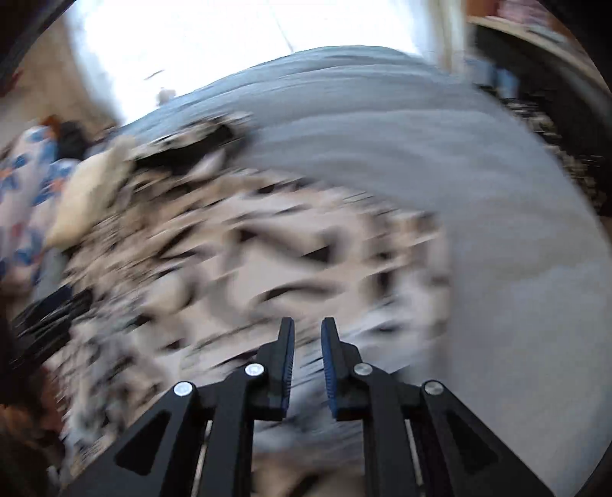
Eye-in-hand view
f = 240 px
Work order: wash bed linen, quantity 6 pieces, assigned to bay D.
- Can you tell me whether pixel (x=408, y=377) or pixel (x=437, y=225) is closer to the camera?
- pixel (x=408, y=377)
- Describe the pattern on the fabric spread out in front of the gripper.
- It has dark, irregular curved marks scattered over a pale beige background.
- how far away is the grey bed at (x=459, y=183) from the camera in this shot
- 22.2 cm
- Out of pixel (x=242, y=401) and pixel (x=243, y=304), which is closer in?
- pixel (x=242, y=401)
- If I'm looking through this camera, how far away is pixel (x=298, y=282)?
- 19.5 cm
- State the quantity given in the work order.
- 6 pieces
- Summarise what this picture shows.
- A blurry wrist-camera view shows a black two-fingered gripper over a patterned cloth on a grey-blue, bed-like surface, with a bright window behind.
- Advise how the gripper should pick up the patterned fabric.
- Pinch a loose edge or corner and lift it slowly so the fabric doesn't snag or bunch up.
